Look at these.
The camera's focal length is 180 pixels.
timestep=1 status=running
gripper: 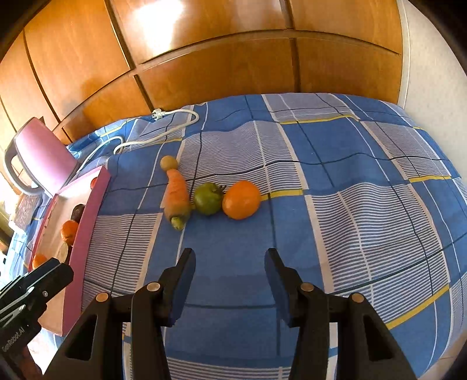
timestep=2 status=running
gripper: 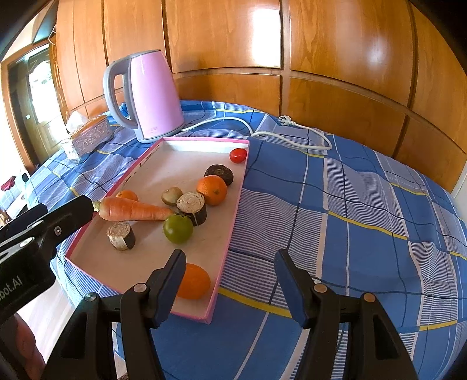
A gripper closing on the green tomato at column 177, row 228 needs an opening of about 3 cm.
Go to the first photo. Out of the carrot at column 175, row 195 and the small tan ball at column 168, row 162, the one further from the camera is the small tan ball.
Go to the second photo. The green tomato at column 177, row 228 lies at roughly 18 cm from the camera.
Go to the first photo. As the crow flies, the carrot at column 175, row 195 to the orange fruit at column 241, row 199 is 7 cm.
